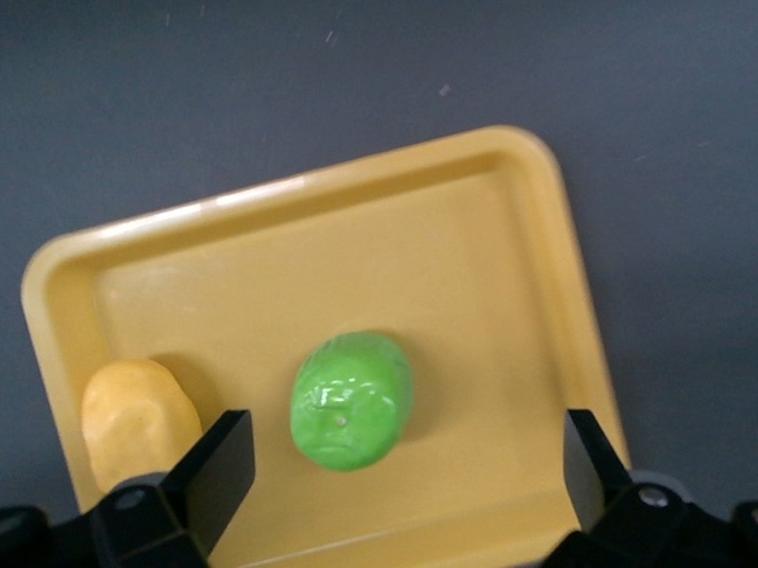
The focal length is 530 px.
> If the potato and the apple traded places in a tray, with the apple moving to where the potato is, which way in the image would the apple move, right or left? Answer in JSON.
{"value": "left"}
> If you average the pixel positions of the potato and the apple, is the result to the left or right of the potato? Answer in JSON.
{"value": "right"}
